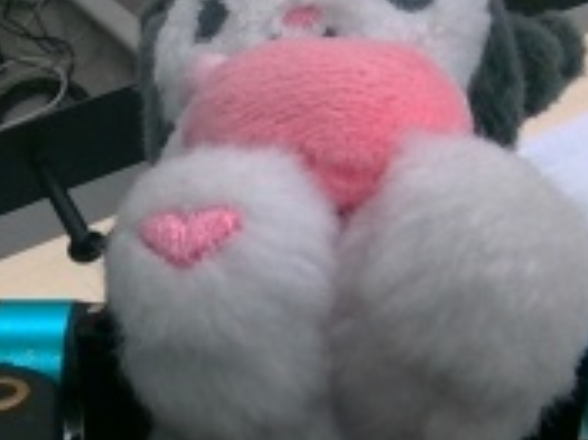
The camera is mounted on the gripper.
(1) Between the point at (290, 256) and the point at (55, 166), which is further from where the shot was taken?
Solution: The point at (55, 166).
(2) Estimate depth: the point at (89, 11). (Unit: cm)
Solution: 161.8 centimeters.
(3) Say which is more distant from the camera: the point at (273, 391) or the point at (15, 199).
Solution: The point at (15, 199).
